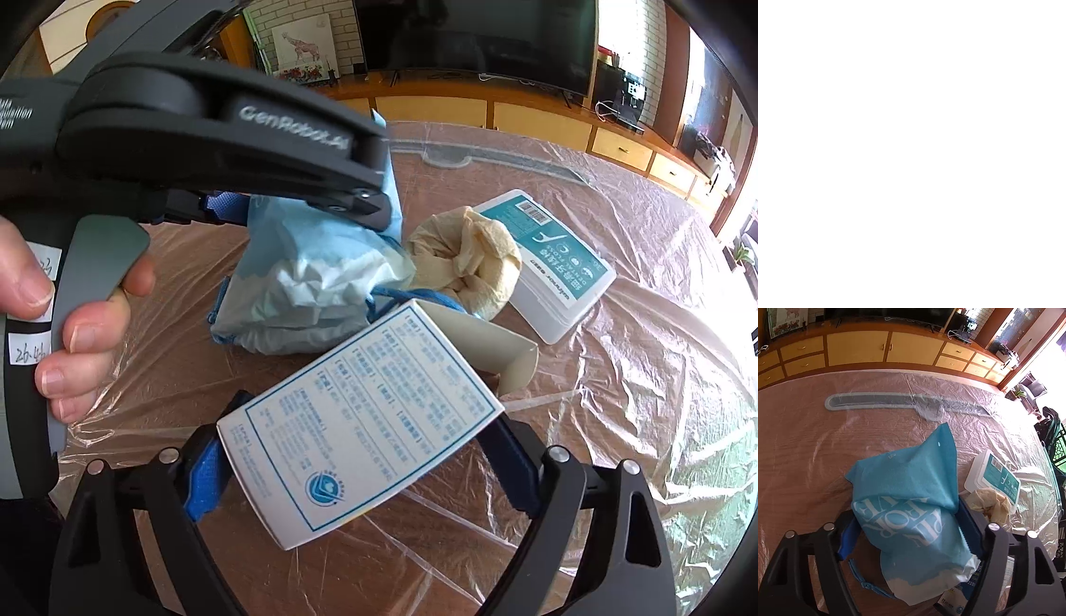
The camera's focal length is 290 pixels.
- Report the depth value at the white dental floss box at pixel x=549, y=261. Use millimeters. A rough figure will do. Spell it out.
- One hundred twenty-two millimetres.
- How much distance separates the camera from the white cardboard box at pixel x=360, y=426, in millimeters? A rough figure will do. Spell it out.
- Eighty-two millimetres.
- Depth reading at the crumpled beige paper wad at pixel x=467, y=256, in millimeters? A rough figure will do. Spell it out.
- One hundred eighteen millimetres.
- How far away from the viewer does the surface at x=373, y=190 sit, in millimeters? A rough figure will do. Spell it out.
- Sixty-nine millimetres.
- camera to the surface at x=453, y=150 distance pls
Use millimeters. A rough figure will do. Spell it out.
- Two hundred twenty-three millimetres.
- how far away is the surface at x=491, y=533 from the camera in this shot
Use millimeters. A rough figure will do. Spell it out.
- Ninety millimetres.
